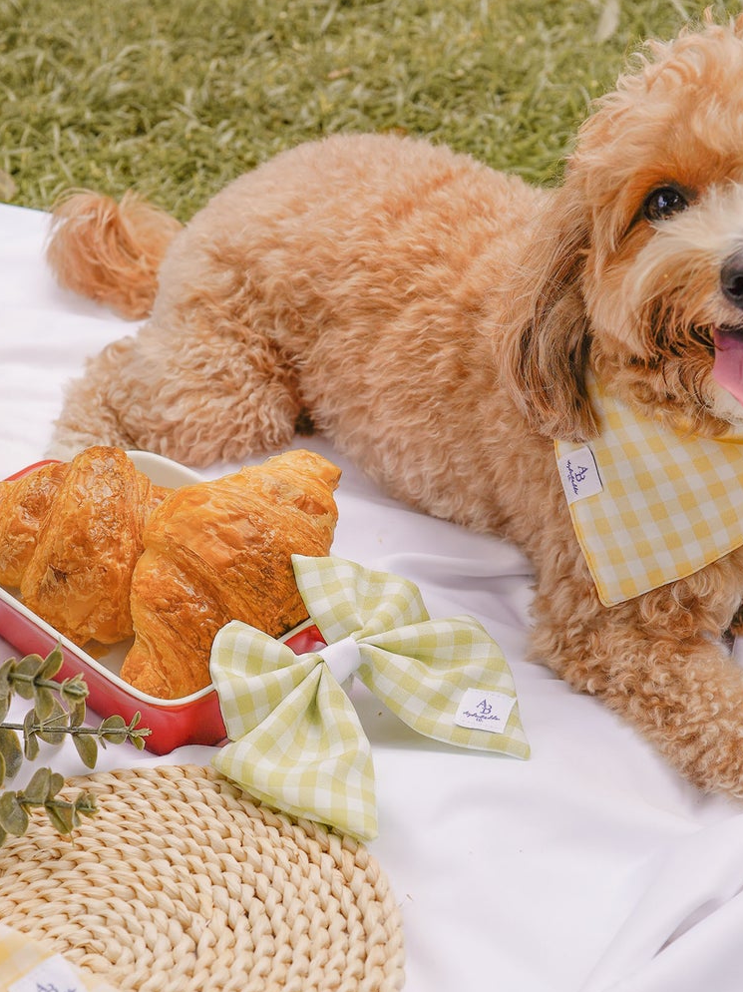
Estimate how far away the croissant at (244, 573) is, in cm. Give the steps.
Opposite edges: (123, 678), (339, 469)
True span ~ 11.9 cm
Span in the image = sqrt((339 - 123)**2 + (678 - 469)**2) = 301 px
Focal length ~ 2050 px
Distance from the camera = focal length * true span / span in the image = 2050 * 11.9 / 301 = 81.0 cm
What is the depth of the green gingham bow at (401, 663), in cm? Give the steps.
Opposite edges: (214, 688), (515, 688)
True span ~ 12.0 cm
Span in the image = 515 - 214 = 301 px
Distance from the camera = focal length * true span / span in the image = 2050 * 12.0 / 301 = 81.7 cm
